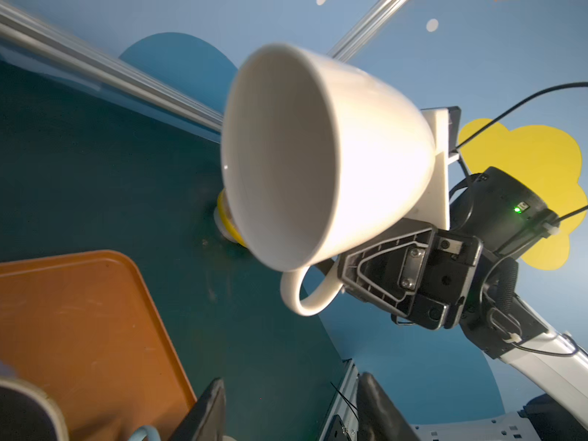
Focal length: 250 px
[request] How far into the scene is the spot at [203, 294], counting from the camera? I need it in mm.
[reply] 410 mm, roughly.
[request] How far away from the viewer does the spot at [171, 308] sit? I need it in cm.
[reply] Depth: 35.3 cm.
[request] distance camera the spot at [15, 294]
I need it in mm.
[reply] It's 232 mm away.
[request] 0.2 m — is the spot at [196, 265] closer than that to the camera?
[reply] No
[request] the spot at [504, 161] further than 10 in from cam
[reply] Yes
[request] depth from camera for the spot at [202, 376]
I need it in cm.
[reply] That's 33.9 cm.
